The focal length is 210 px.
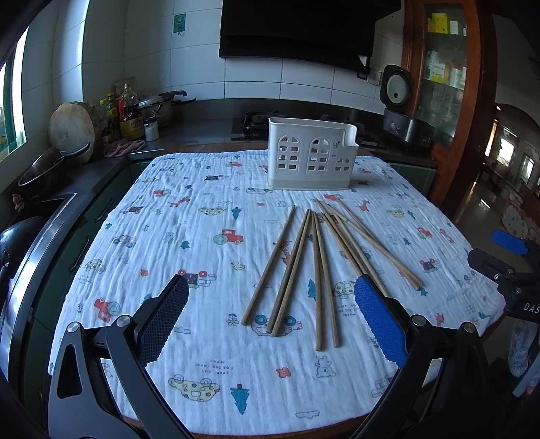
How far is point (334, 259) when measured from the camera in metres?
0.289

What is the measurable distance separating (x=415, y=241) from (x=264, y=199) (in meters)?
0.311

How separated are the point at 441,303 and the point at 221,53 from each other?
129.2 centimetres

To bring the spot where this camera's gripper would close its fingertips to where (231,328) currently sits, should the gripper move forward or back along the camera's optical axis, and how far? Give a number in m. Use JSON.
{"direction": "forward", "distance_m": 0.071}

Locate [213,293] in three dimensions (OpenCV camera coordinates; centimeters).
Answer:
(-7.2, 9.1, 23.5)

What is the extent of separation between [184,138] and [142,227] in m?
0.593

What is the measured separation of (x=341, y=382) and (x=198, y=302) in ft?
0.607

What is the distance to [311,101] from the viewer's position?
1.130 metres

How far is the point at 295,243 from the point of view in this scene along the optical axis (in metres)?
0.306

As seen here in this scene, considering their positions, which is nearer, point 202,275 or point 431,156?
point 202,275

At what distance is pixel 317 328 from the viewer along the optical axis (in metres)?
0.202

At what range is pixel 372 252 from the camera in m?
0.302

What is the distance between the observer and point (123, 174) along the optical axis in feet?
2.141

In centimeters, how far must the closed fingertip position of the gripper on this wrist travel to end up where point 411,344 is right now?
9.4

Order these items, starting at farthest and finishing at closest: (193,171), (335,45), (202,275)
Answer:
(335,45), (193,171), (202,275)

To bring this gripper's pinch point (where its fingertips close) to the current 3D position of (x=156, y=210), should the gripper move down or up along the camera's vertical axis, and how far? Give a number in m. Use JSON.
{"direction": "up", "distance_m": 0.050}

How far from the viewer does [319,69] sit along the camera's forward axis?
998mm

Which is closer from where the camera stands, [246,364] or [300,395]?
[300,395]

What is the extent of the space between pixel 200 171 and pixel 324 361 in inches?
19.09

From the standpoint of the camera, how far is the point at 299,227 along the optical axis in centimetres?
34.3

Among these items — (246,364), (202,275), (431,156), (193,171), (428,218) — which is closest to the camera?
(246,364)

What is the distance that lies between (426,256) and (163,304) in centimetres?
39.2

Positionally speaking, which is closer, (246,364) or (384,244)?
(246,364)

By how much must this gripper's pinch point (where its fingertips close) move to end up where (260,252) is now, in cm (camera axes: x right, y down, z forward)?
(-1.8, 1.4, 16.5)

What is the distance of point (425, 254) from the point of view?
29.9cm

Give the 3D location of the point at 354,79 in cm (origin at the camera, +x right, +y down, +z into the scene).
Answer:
(52.4, -89.1, 104.5)

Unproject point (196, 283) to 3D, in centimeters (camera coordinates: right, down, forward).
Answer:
(-9.7, 8.3, 24.5)
